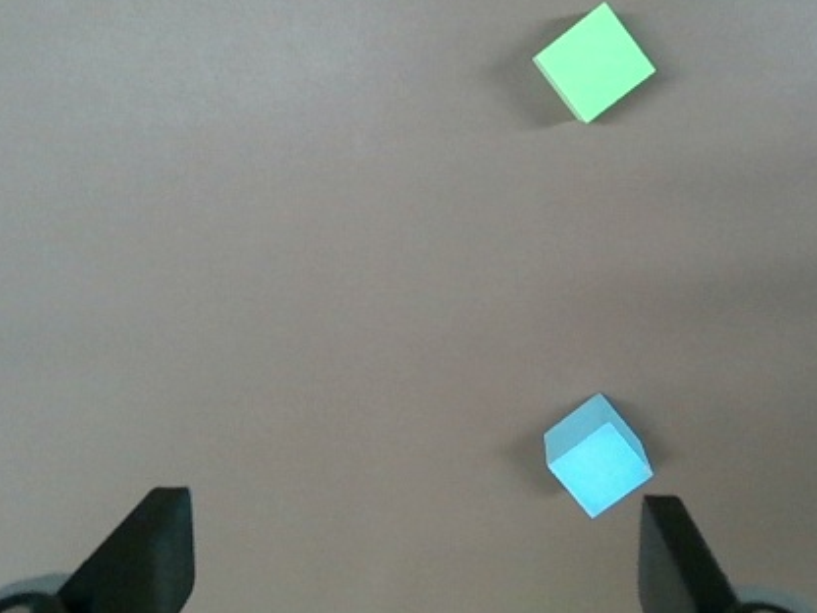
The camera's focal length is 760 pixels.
In the pointing direction, the distance still to close between the jaws and the green block is 38.8 cm.
For the fingers to line up with the green block, the hand should shift 9.9 cm to the right.
